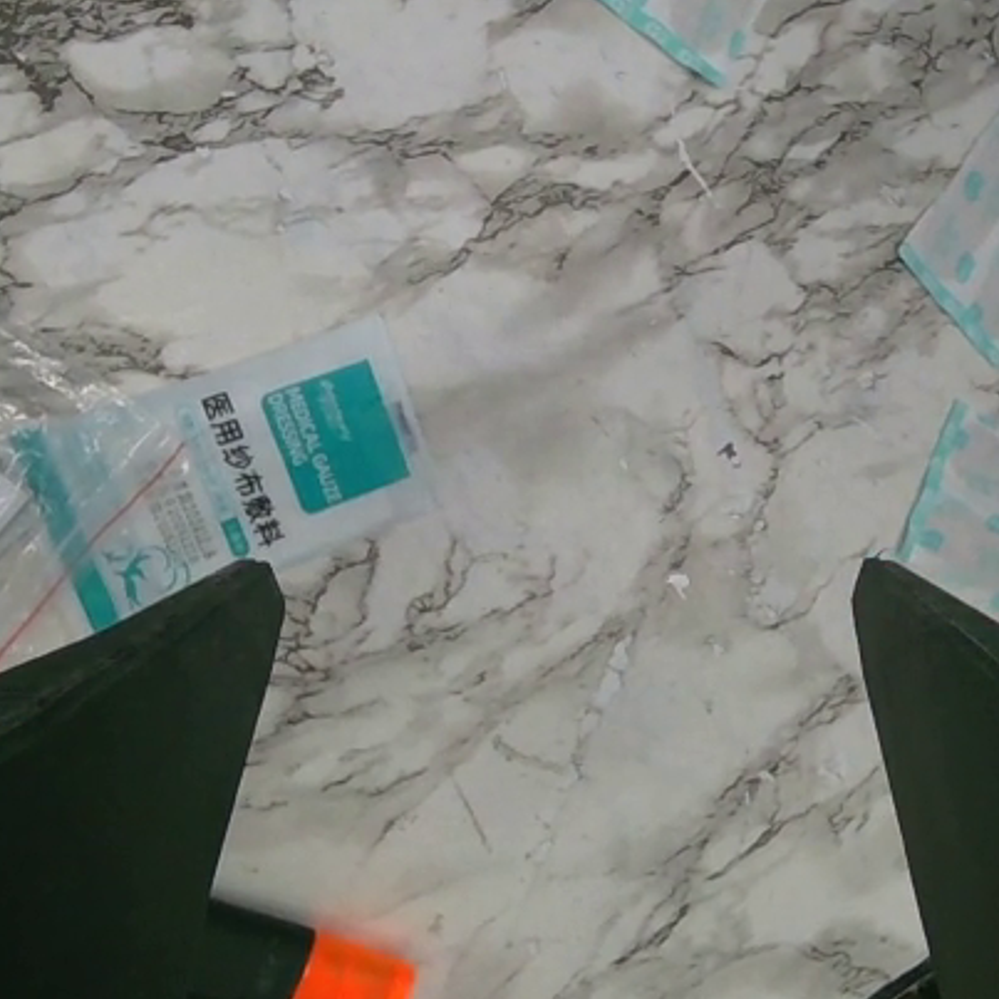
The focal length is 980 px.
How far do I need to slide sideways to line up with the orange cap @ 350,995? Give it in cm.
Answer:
left: 6.6 cm
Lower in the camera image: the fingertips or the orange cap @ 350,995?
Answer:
the orange cap @ 350,995
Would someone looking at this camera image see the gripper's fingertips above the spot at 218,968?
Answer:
yes
